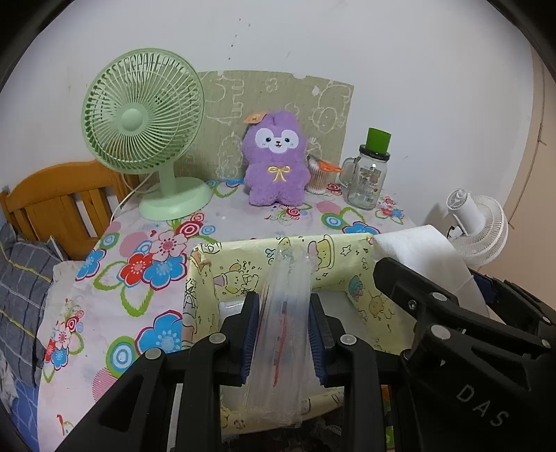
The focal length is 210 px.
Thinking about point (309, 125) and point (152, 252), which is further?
point (309, 125)

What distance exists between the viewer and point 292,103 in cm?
43.1

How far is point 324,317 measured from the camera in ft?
0.313

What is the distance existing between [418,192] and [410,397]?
2.531 feet

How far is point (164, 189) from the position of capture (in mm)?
399

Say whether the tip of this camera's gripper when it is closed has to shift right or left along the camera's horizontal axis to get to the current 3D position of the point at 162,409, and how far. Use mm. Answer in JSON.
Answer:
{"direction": "left", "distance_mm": 38}

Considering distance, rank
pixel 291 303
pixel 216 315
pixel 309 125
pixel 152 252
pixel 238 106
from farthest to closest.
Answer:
pixel 309 125
pixel 238 106
pixel 152 252
pixel 216 315
pixel 291 303

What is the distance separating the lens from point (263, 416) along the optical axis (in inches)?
2.80

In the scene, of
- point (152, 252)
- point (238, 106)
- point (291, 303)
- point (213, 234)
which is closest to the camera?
point (291, 303)

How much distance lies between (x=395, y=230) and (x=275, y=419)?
1.467 feet

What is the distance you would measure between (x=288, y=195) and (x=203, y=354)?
39.0 cm

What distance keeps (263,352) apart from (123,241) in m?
0.372

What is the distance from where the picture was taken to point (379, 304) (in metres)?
0.206

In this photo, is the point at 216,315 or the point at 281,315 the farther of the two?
the point at 216,315

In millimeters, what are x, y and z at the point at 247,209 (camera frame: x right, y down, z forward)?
(-67, -67, 428)

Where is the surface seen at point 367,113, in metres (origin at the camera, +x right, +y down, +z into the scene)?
(0.229, -0.340, 0.454)

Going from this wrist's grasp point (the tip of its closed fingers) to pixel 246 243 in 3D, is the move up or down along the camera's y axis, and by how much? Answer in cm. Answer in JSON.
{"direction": "up", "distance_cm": 3.4}

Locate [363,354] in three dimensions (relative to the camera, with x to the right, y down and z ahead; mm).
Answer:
(30, 40, 66)

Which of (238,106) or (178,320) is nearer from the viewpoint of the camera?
(178,320)

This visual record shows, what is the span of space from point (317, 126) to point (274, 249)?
408 mm

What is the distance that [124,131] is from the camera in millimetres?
218

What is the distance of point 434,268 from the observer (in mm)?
102

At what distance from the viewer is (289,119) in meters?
0.428

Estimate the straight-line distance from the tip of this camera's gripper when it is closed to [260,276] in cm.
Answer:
9.9

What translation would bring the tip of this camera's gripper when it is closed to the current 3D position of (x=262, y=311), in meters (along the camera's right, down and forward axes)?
(-0.009, 0.001, -0.021)

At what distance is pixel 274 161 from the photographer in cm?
40.3

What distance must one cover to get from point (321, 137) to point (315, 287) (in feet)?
1.328
